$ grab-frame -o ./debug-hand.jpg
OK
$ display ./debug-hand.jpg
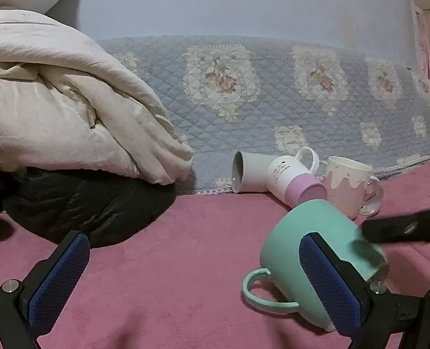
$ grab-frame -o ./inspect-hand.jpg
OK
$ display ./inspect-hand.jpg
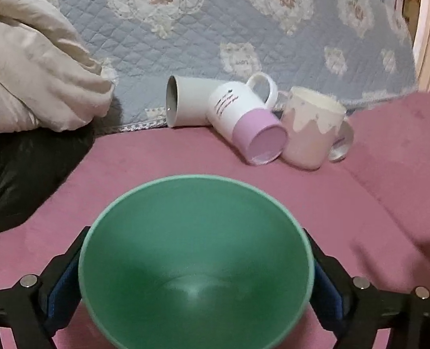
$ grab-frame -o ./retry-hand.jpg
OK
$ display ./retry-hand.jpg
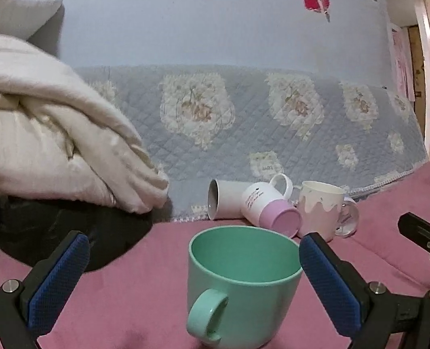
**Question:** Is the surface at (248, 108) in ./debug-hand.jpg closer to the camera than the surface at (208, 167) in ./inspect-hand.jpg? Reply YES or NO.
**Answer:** NO

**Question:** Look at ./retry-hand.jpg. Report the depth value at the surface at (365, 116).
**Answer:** 74.1 cm

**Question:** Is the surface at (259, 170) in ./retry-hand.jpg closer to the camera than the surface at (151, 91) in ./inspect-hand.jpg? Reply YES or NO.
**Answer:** NO

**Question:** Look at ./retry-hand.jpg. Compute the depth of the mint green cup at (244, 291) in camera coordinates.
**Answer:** 14.3 cm

